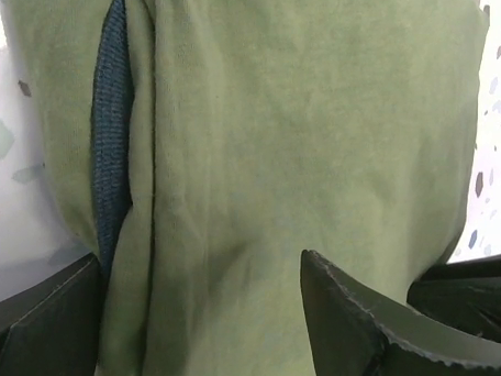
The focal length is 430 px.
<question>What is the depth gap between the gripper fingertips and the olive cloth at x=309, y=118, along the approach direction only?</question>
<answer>Around 5 cm to go.</answer>
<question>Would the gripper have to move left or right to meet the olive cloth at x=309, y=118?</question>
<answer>Right, as far as I can tell.</answer>
